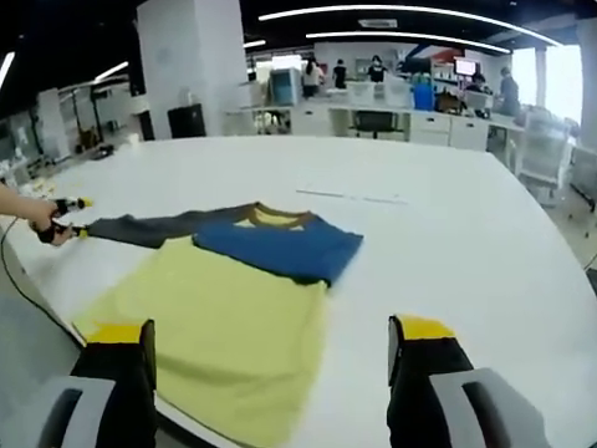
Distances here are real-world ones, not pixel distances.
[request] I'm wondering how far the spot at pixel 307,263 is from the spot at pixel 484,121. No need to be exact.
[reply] Roughly 2.44 metres.
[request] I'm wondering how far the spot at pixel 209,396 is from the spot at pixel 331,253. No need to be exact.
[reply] Roughly 0.29 metres.
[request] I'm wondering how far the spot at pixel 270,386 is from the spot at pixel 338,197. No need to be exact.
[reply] Roughly 0.48 metres.
